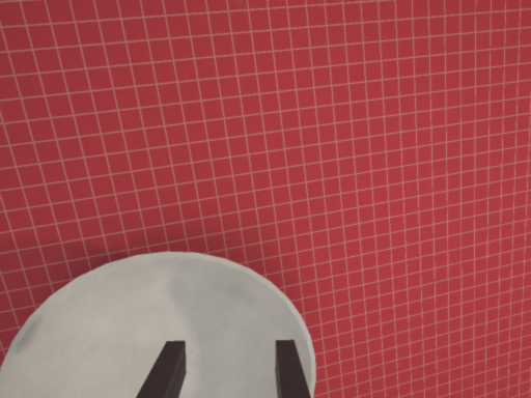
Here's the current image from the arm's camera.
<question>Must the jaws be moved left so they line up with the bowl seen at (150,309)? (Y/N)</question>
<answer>Y</answer>
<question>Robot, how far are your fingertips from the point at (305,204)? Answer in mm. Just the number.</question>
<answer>118</answer>
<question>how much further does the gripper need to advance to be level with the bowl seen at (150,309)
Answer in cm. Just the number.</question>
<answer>7.6</answer>
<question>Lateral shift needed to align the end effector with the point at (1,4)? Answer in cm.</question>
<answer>left by 12.5</answer>
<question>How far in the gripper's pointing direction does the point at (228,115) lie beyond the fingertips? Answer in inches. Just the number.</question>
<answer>3.4</answer>
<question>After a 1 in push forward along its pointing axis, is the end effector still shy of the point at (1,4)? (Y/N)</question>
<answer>Y</answer>
